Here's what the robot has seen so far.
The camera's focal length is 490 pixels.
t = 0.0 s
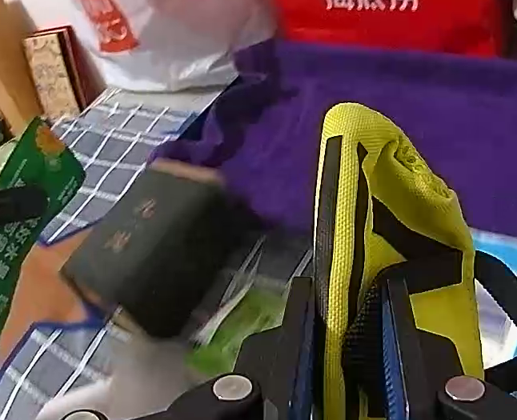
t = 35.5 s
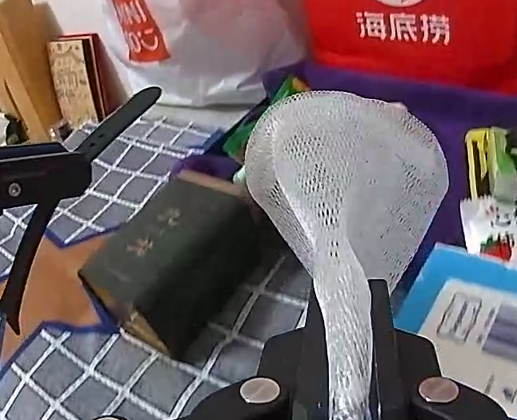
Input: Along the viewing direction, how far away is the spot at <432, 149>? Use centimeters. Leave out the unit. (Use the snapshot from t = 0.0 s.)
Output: 37.7
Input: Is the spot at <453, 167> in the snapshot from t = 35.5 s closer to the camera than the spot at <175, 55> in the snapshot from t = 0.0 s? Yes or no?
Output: yes
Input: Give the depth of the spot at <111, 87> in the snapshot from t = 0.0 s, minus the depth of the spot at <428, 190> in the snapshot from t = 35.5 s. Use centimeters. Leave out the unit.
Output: 49.8
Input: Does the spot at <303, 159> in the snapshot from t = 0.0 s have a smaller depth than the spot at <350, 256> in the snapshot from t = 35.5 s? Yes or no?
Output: no
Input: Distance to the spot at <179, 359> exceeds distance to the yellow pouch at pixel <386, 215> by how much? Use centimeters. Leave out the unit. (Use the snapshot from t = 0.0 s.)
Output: 17.8
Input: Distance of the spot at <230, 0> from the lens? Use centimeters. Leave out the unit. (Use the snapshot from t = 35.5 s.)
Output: 48.1
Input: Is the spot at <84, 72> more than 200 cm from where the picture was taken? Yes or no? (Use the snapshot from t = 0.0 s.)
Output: no
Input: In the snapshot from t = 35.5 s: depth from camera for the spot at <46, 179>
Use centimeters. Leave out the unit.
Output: 18.6
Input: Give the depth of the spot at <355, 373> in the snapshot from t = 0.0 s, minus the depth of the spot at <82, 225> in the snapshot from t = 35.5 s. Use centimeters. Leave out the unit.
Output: -37.0
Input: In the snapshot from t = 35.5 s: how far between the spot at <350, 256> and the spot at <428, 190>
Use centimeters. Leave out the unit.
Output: 3.9
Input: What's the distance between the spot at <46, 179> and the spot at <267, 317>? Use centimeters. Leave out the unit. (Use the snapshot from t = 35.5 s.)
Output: 19.8
